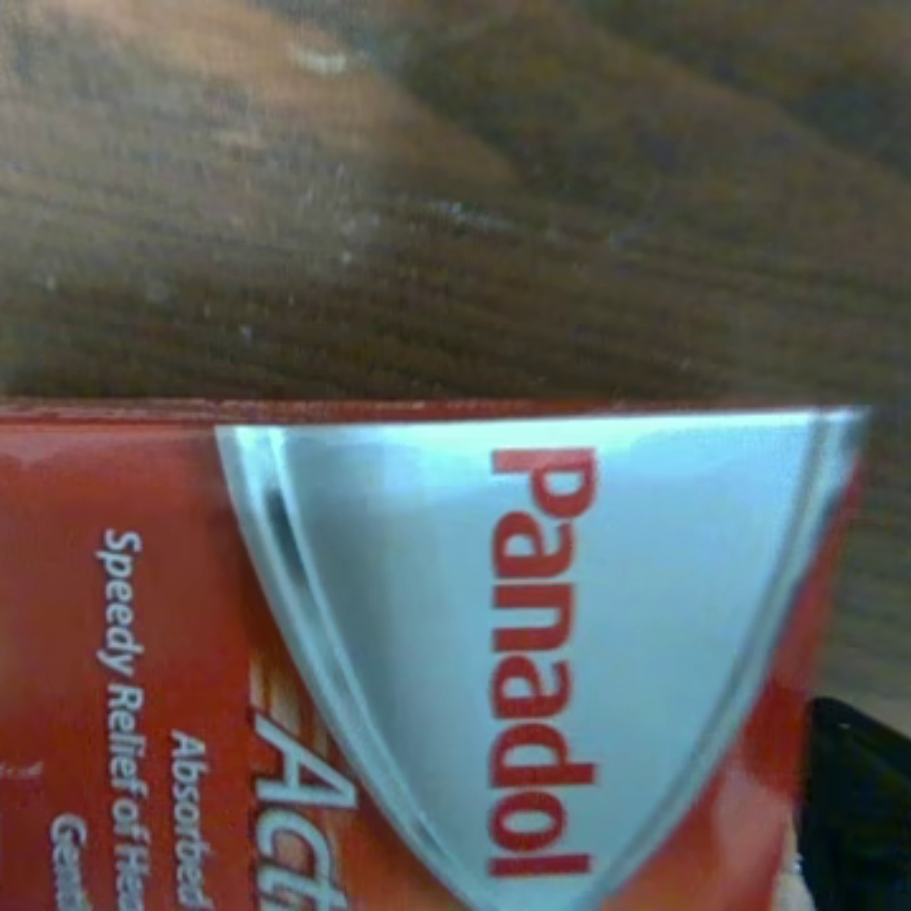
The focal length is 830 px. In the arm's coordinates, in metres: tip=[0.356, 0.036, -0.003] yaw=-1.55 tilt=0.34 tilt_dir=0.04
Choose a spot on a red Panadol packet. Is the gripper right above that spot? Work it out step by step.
Red Panadol packet: pixel (370, 654)
Spot straight below the gripper: (366, 747)
Offset right in the picture ≈ 0.000 m
Offset up in the picture ≈ 0.022 m
Picture right, in the arm's axes = (cos(yaw), sin(yaw)) = (cos(-1.55), sin(-1.55)) = (0.021, -1.000)
Picture up, in the arm's axes = (-sin(yaw), cos(yaw)) = (1.000, 0.021)
Move = offset right · picture right + offset up · picture up = 0.000 · (0.021, -1.000) + 0.022 · (1.000, 0.021) = (0.022, 0.000) m
Target = tip + move = (0.356, 0.036) + (0.022, 0.000) = (0.378, 0.036) m
Distance to move = √(0.022² + 0.000²) = 0.022 m
Lined up (within 0.02 m)? 0.022 ≥ 0.02, so no
